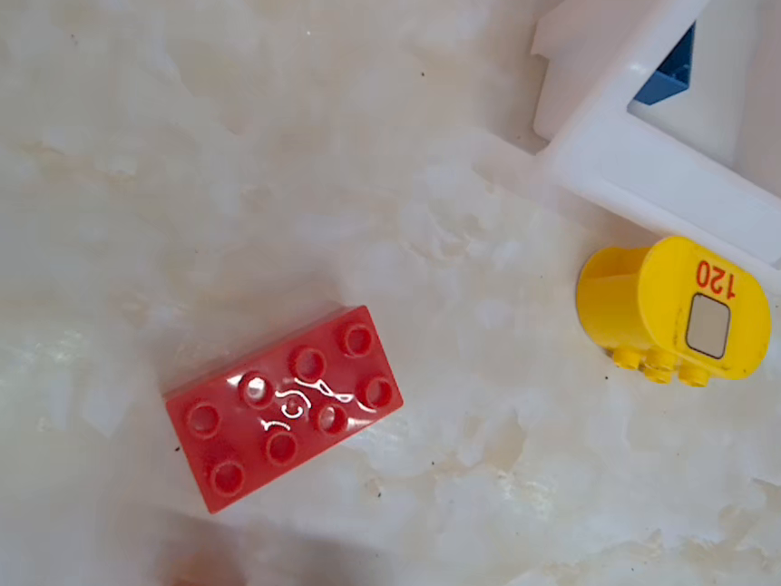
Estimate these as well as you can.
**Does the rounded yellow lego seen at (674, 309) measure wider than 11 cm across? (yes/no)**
No.

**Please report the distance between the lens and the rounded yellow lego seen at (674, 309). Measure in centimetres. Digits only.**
21

